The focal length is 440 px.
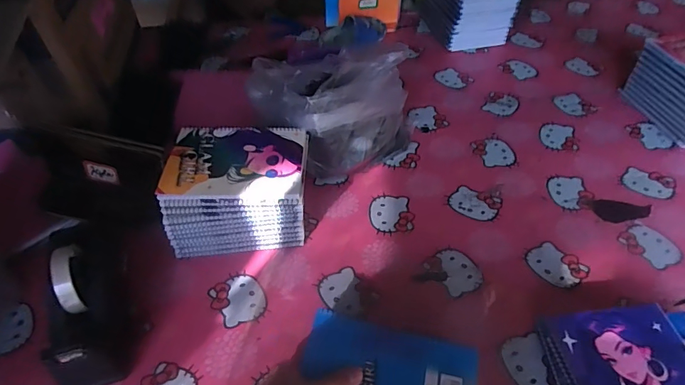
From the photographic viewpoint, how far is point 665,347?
52.3cm

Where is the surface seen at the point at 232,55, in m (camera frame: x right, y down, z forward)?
(-0.282, -0.349, 1.124)

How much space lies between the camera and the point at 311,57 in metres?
1.029

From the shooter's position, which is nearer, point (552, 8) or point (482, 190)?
point (482, 190)

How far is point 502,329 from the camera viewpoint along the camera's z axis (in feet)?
1.976

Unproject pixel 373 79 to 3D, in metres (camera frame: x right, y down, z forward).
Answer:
(0.054, -0.197, 0.766)

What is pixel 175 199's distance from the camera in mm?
611

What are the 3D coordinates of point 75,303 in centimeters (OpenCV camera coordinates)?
(-33.2, 13.8, 54.7)

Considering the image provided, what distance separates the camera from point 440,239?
71.1cm

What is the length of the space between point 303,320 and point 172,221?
233 millimetres

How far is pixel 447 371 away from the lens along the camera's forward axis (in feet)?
1.641

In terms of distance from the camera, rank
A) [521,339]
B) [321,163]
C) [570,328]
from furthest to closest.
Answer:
[321,163], [521,339], [570,328]

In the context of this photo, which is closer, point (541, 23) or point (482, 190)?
point (482, 190)

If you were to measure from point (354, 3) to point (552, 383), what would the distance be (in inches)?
38.52

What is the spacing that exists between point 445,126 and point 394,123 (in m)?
0.140

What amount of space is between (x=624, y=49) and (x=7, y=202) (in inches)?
55.28

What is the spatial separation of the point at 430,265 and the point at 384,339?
0.603 feet

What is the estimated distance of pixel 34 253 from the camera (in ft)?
2.162

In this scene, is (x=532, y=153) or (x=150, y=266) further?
(x=532, y=153)

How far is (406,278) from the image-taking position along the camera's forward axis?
663mm

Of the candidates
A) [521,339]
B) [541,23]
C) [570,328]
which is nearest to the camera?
[570,328]

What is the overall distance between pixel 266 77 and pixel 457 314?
49.2cm

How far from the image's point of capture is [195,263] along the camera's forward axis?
687 millimetres
